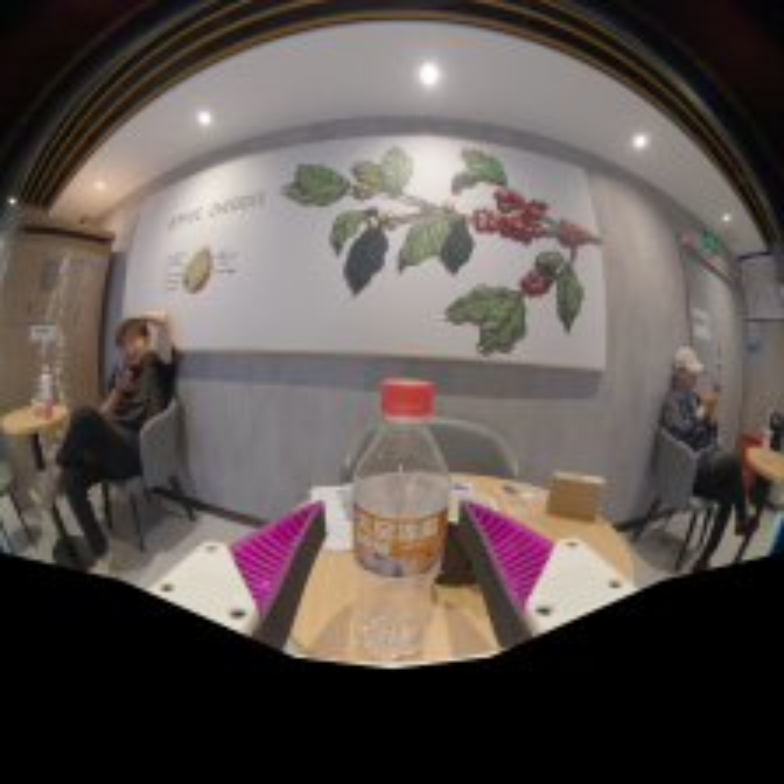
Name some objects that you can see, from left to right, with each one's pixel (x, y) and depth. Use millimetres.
gray chair: [159, 435]; 1188 mm
botanical wall picture: [197, 271]; 1368 mm
small round wooden table: [323, 621]; 238 mm
white paper sheet: [337, 502]; 521 mm
botanical wall picture: [376, 197]; 1273 mm
gray chair: [470, 449]; 1185 mm
brown cardboard box: [572, 495]; 452 mm

